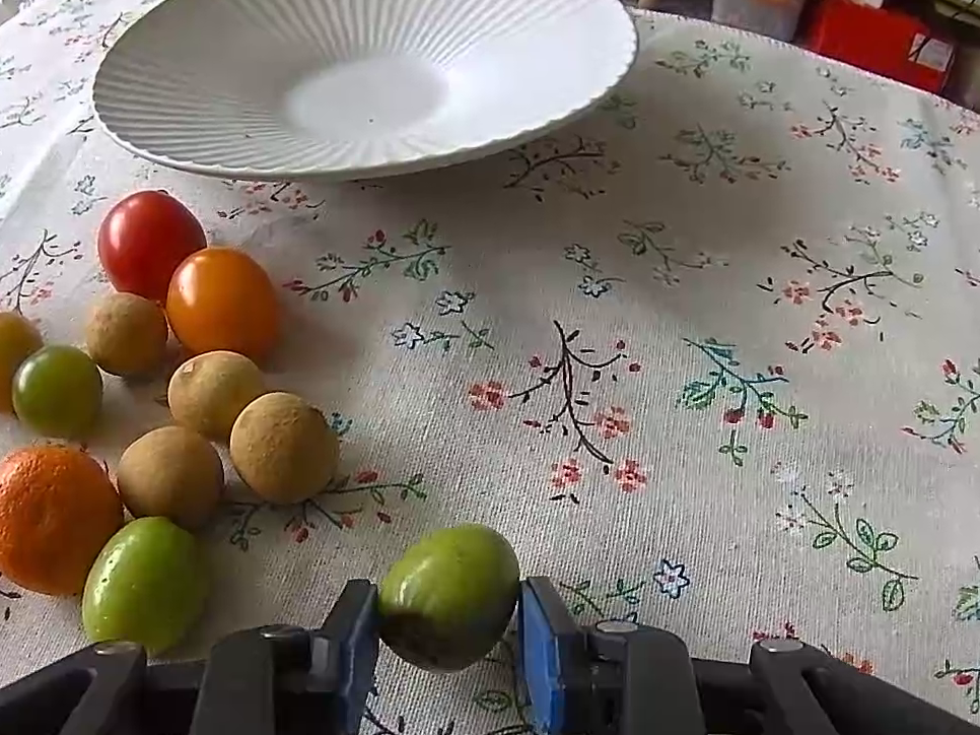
What's the green fruit at column 449, row 591's width? In centimeters, please. Just the number. 3.0
In terms of distance to the camera, which is greater: the small orange at column 49, row 509 or the cloth at column 770, row 343? cloth
